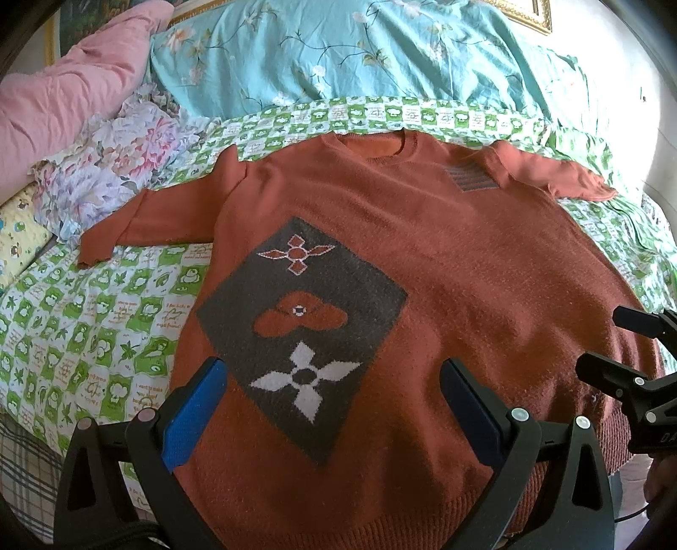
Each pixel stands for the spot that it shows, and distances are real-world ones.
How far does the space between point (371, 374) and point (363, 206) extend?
0.20 meters

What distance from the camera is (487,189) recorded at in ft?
1.07

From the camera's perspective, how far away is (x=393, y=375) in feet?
0.51

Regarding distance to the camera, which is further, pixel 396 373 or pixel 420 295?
pixel 420 295

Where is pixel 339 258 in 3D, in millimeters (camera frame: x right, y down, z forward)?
(6, -23, 242)

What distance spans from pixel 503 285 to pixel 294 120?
0.50 meters

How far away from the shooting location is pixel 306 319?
0.20m

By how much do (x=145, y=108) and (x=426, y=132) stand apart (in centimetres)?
64.4

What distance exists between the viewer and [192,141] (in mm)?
473

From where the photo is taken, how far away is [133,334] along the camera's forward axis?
19.8 centimetres

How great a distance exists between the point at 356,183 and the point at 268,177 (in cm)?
13.2

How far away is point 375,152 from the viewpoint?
41.1 cm

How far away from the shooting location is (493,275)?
21.6cm

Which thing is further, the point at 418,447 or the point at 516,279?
the point at 516,279

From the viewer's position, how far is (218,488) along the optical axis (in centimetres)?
11.2

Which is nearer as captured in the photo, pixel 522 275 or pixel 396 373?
pixel 396 373

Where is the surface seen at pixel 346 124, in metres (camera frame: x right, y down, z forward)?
(0.026, -0.321, 0.456)

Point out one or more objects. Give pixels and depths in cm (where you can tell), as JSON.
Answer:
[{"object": "green-and-white checked sheet", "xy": [85, 322]}, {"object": "orange knitted sweater", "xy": [466, 271], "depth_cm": 22.3}, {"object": "pink quilt", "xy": [72, 97]}, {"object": "turquoise floral quilt", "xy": [360, 55]}]
